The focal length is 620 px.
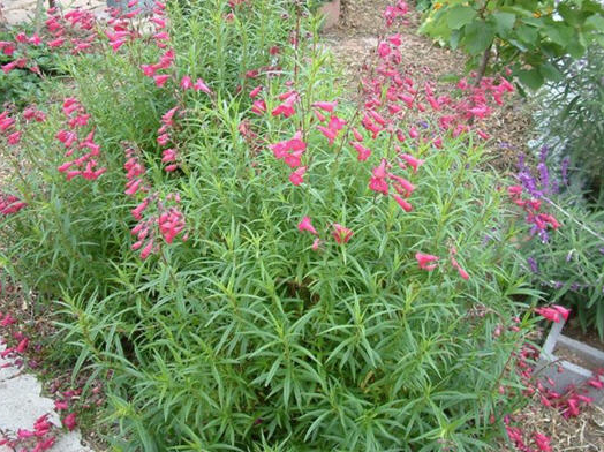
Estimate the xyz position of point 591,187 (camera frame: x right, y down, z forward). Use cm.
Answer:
(146, -19, 316)

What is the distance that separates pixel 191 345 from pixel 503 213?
1211 millimetres

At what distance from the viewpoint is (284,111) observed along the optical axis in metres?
1.62

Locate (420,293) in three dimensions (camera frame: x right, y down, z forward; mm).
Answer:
(323, 185, 1705)

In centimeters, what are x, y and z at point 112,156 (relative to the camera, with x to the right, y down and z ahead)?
(-70, -26, 227)

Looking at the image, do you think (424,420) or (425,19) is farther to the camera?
(425,19)

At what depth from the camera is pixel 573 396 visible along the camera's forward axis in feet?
7.83

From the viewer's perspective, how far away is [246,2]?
109 inches

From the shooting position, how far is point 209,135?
6.97 feet

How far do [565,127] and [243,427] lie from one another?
2178mm

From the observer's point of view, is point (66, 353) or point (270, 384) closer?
point (270, 384)

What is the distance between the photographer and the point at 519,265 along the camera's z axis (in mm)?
2406

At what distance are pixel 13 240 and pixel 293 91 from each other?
4.70ft

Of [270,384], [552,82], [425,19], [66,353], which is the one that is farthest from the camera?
[425,19]

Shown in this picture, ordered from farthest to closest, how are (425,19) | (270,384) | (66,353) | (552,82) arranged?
(425,19) → (552,82) → (66,353) → (270,384)

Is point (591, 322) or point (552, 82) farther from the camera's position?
point (552, 82)

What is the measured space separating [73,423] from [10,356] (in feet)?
1.31

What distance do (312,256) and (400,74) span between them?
0.80m

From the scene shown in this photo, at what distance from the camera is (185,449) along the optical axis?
5.89 feet

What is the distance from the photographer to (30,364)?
7.51 ft

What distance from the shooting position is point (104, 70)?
8.50ft

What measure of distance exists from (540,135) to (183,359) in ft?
8.19

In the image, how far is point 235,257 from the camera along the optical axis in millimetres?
1747
